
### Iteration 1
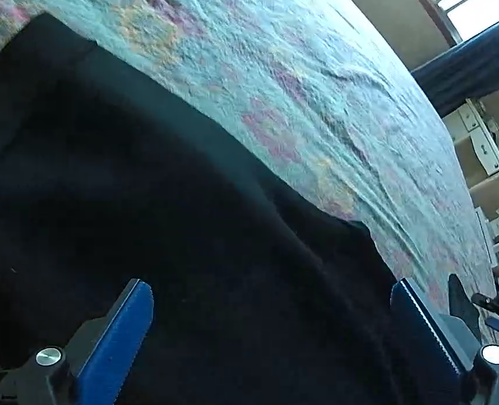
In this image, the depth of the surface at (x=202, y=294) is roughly 192 mm.
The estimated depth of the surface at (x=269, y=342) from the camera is 207 mm.

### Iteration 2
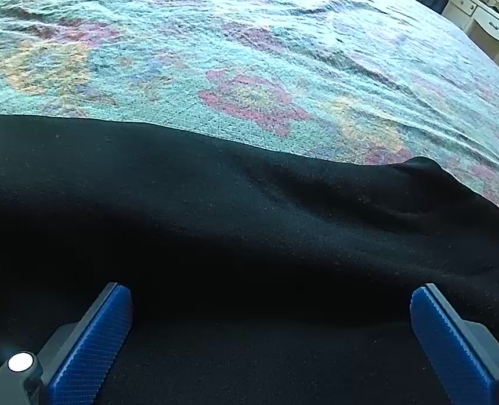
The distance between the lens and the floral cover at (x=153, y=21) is 290 mm.
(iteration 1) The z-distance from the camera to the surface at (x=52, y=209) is 151 mm.
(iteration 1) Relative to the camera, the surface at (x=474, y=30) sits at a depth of 2573 mm.
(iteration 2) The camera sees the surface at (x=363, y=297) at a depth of 151 mm.
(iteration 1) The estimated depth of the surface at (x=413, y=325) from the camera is 99 mm.
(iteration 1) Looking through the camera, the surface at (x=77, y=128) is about 177 mm away.
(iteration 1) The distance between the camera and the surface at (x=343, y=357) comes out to 243 mm.
